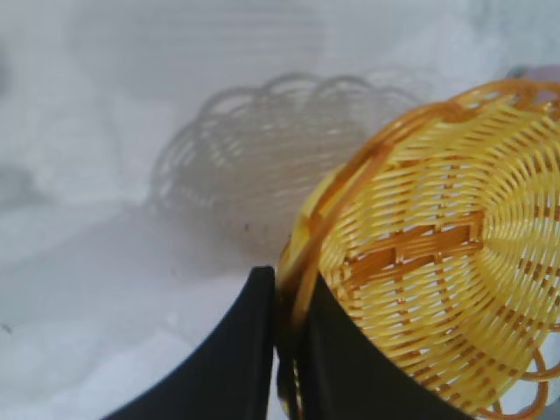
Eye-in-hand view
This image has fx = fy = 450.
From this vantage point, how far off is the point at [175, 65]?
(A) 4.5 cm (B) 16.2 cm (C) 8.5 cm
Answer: (B)
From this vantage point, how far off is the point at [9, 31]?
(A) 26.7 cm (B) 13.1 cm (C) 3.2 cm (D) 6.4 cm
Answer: (B)
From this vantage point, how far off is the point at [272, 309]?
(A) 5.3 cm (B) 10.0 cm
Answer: (B)
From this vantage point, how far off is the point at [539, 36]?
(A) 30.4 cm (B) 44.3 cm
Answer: (A)
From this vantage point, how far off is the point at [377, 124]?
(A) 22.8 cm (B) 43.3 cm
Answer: (A)
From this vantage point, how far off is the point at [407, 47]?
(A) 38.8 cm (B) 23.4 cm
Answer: (B)
